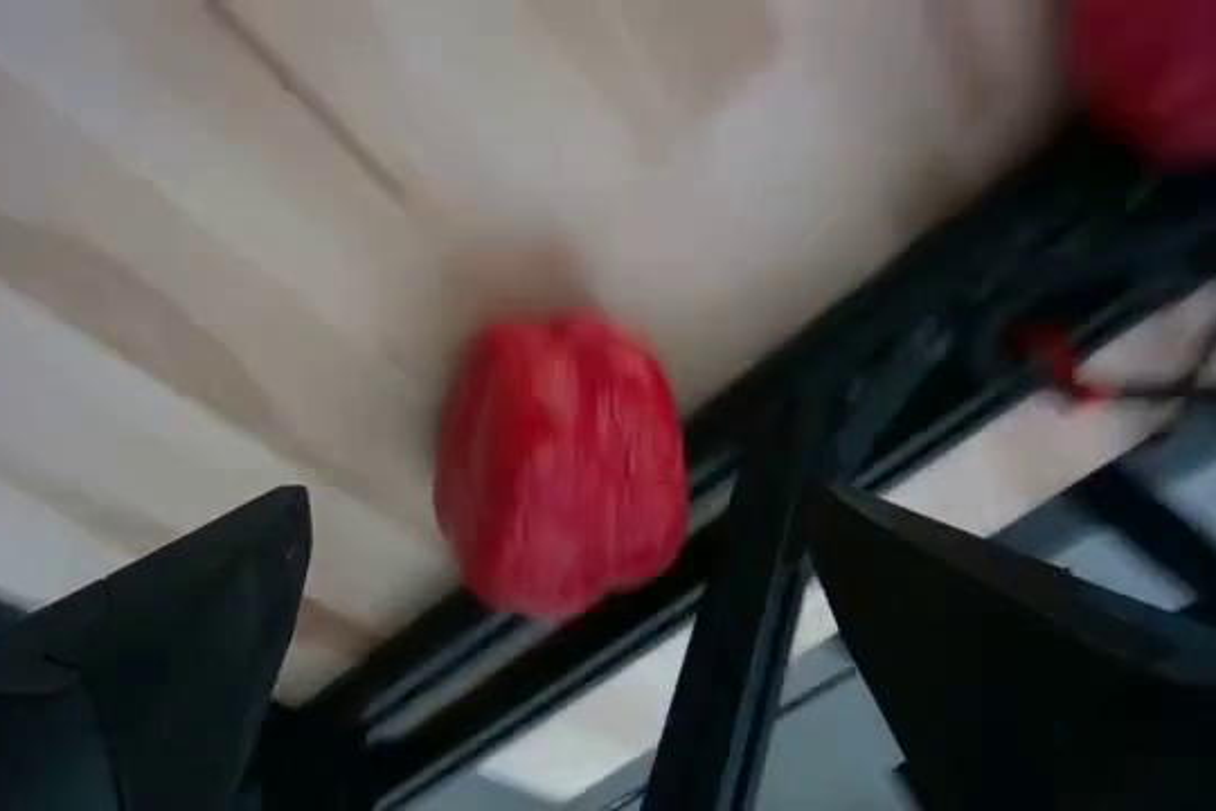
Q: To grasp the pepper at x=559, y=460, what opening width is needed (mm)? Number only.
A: 72
